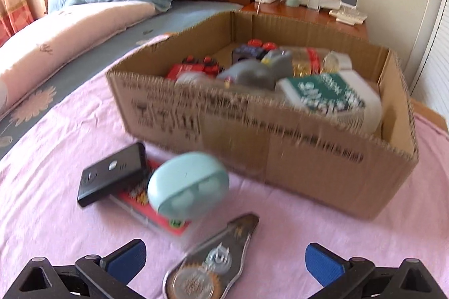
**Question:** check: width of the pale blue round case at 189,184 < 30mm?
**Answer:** no

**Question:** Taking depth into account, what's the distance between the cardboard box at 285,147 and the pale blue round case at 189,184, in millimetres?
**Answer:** Estimated: 69mm.

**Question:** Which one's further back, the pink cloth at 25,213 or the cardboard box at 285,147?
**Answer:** That would be the pink cloth.

